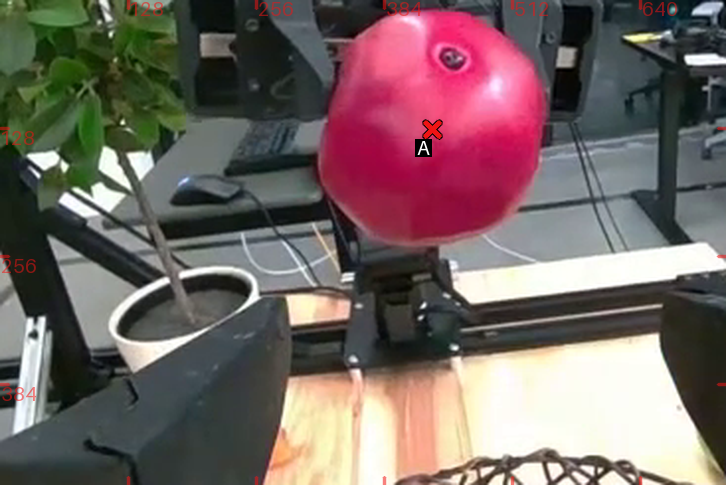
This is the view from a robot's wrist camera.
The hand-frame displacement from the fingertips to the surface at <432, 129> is 0.7 cm to the left, 1.3 cm up and 8.6 cm forward.
